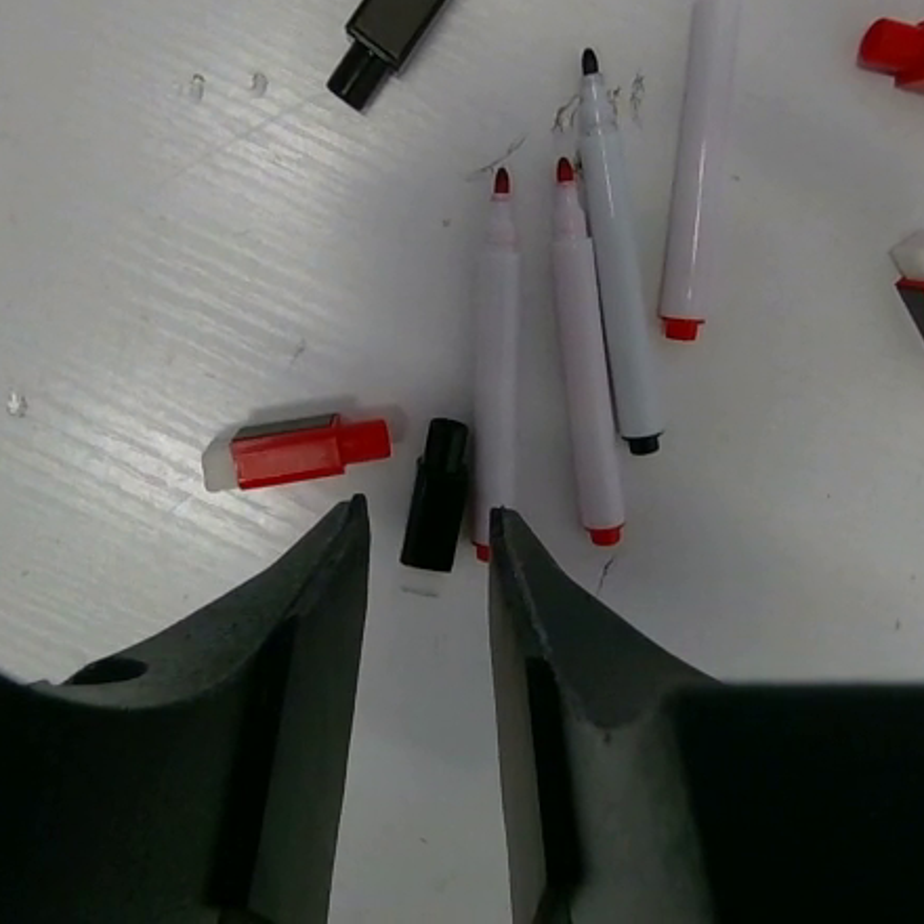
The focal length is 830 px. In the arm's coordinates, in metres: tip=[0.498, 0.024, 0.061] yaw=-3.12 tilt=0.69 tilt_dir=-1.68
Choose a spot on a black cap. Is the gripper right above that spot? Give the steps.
Black cap: at (444, 467)
Spot straight below the gripper: (419, 471)
Gap right in the image ≈ 0.006 m
Gap up in the image ≈ 0.001 m
Image right, in the arm's axes = (cos(yaw), sin(yaw)) = (cos(-3.12), sin(-3.12)) = (-1.000, -0.022)
Image up, in the arm's axes = (-sin(yaw), cos(yaw)) = (0.022, -1.000)
Move = gap right * image right + gap up * image up = 0.006 * (-1.000, -0.022) + 0.001 * (0.022, -1.000) = (-0.006, -0.001) m
New position = tip + move = (0.498, 0.024) + (-0.006, -0.001) = (0.492, 0.023) m
Distance to move = sqrt((-0.006)^2 + (-0.001)^2) = 0.006 m
Lined up (within 0.02 m)? 0.006 < 0.02, so yes
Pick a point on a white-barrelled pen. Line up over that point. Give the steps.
White-barrelled pen: at (574, 250)
Spot straight below the gripper: (419, 471)
Gap right in the image ≈ 0.034 m
Gap up in the image ≈ 0.048 m
Image right, in the arm's axes = (cos(yaw), sin(yaw)) = (cos(-3.12), sin(-3.12)) = (-1.000, -0.022)
Image up, in the arm's axes = (-sin(yaw), cos(yaw)) = (0.022, -1.000)
Move = gap right * image right + gap up * image up = 0.034 * (-1.000, -0.022) + 0.048 * (0.022, -1.000) = (-0.033, -0.049) m
New position = tip + move = (0.498, 0.024) + (-0.033, -0.049) = (0.465, -0.025) m
Distance to move = sqrt((-0.033)^2 + (-0.049)^2) = 0.059 m
Lined up already (within 0.02 m)? 0.059 >= 0.02, so no
